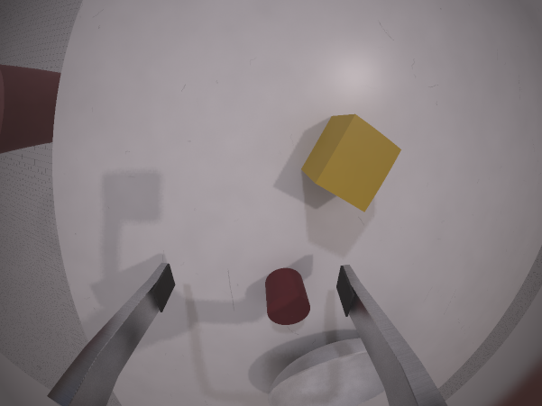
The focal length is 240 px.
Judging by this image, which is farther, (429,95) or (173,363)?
(173,363)

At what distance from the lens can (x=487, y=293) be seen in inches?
8.46

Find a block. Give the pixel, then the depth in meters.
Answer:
(351, 159), 0.107 meters

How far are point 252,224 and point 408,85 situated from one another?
0.474ft

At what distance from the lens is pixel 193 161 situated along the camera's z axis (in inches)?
5.39

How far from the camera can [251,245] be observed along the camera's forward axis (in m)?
0.158

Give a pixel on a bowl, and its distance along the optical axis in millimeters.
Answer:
[326, 381], 223 millimeters

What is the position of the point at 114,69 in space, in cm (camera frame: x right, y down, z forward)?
(-10.2, -8.7, 11.2)

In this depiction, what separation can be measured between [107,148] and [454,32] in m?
0.281

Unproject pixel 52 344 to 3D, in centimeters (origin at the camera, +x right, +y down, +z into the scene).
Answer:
(-210.6, 141.3, 127.4)

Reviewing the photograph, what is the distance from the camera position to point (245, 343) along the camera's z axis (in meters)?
0.193

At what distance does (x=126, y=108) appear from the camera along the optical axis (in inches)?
4.80

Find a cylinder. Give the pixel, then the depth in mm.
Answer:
[286, 297], 137 mm

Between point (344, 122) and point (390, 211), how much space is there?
0.084 meters

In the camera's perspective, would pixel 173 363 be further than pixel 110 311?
Yes

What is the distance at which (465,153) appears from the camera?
147 millimetres

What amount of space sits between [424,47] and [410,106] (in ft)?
0.167

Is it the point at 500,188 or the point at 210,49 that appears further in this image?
the point at 500,188

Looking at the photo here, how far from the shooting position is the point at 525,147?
0.149 meters

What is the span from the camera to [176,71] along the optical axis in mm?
118
